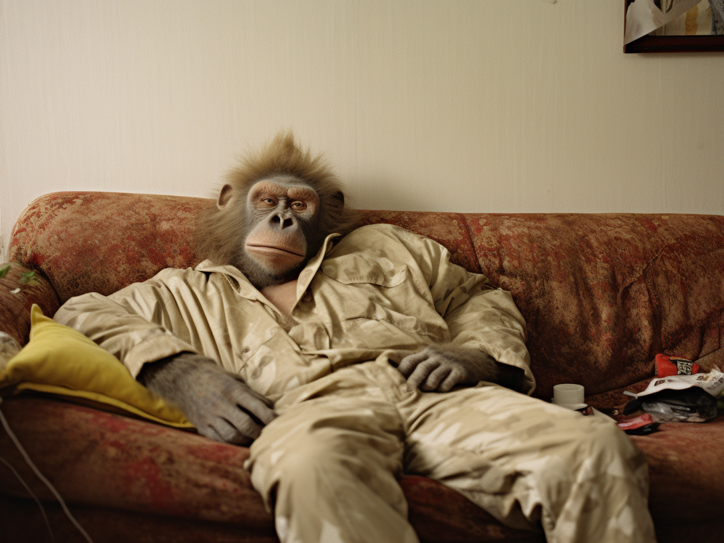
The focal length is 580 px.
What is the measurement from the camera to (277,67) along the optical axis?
208cm

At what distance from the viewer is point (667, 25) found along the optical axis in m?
2.09

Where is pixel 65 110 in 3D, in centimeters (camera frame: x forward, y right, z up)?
(206, -103, 56)

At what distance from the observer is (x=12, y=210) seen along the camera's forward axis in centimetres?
209

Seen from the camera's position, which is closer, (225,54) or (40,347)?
(40,347)

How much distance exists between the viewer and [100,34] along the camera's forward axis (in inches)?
80.5

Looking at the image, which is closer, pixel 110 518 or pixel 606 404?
pixel 110 518

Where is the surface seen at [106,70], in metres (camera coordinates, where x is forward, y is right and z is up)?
(2.06, -0.89, 0.70)

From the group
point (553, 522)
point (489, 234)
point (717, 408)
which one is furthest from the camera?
point (489, 234)

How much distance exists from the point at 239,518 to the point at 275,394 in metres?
0.38

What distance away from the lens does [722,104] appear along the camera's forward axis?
2163 mm

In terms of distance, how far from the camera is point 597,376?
1791 mm

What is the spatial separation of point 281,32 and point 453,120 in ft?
2.27

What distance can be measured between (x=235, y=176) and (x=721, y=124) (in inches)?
72.6

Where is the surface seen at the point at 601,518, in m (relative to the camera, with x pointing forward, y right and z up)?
(0.98, 0.42, -0.43)

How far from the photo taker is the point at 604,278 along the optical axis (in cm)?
184

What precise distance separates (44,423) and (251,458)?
0.35 metres

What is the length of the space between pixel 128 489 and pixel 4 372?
0.31 meters

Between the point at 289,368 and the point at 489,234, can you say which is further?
the point at 489,234

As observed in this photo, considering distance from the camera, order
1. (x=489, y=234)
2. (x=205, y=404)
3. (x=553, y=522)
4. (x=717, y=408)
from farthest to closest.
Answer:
(x=489, y=234) > (x=717, y=408) > (x=205, y=404) > (x=553, y=522)

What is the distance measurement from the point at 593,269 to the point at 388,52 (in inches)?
41.5

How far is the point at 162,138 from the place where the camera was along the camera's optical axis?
6.85 ft

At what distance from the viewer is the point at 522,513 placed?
41.8 inches
